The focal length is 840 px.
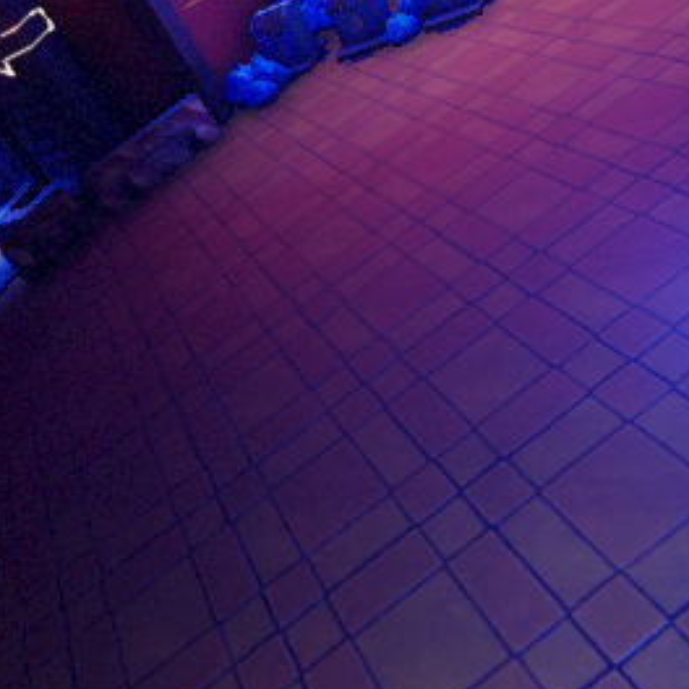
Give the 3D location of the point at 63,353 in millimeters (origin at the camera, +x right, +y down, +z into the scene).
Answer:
(-3987, 96, 11604)

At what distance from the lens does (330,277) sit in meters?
9.90

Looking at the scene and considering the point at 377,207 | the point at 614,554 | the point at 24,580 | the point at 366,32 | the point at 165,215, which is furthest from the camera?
the point at 366,32

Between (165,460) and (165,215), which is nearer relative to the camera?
(165,460)

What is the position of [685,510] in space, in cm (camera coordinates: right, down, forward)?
(226, 107, 599)

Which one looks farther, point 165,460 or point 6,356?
point 6,356

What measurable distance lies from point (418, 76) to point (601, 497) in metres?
8.31

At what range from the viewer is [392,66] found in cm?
1349

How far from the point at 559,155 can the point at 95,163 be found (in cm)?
836

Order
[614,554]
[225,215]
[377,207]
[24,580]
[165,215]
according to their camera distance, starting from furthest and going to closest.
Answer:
[165,215], [225,215], [377,207], [24,580], [614,554]

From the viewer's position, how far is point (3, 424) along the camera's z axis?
1097 cm

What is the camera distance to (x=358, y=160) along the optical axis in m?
11.7

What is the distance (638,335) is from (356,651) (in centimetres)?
340

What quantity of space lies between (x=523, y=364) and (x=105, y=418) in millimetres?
5076

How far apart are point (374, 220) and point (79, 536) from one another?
4.97 meters

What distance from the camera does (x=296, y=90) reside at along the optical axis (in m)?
14.7

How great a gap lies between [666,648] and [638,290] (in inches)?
125

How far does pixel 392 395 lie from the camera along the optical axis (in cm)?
803

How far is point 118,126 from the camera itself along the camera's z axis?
15.9 m

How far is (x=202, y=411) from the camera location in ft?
30.2

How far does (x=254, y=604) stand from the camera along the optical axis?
7.06 metres

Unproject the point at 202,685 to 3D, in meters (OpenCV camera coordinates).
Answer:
(-1.13, 2.59, 6.74)

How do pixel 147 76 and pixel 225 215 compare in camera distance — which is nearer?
pixel 225 215
